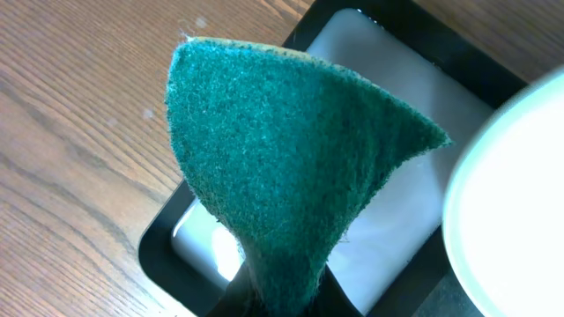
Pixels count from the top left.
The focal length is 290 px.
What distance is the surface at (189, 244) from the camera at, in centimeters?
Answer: around 24.2 centimeters
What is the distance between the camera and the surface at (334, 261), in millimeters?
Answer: around 237 millimeters
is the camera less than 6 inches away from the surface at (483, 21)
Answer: no
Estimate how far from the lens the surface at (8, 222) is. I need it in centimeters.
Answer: around 25.7 centimeters
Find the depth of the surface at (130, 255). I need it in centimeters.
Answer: around 25.2 centimeters
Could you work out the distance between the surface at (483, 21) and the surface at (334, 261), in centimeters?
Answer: around 23.1 centimeters
